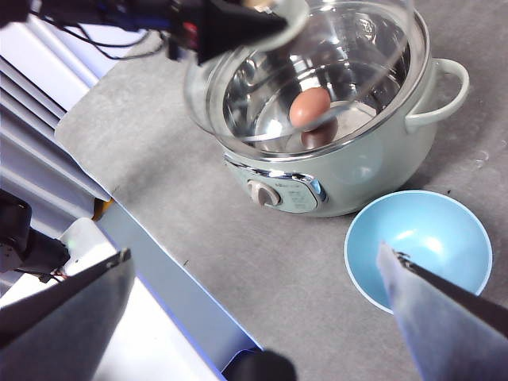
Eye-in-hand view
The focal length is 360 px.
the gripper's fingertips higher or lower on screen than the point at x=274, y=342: Higher
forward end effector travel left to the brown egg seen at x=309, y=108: 0.30 metres
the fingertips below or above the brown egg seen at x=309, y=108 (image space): Below
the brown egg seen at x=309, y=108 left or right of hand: Right
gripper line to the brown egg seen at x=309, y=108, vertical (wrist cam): Up: 0.01 metres
